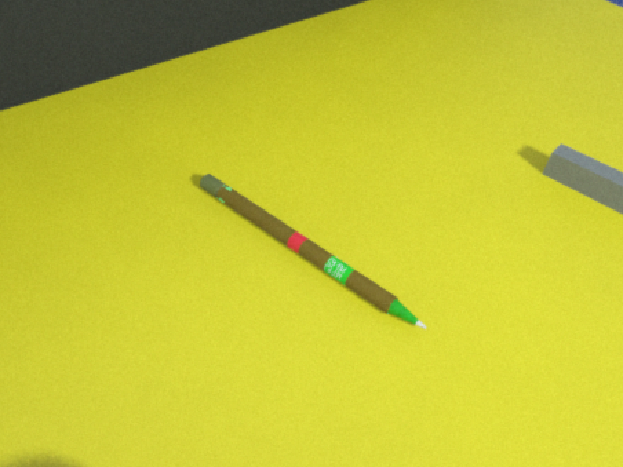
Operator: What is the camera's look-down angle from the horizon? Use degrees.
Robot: 44 deg
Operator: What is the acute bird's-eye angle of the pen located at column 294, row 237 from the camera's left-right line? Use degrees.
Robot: 40 deg
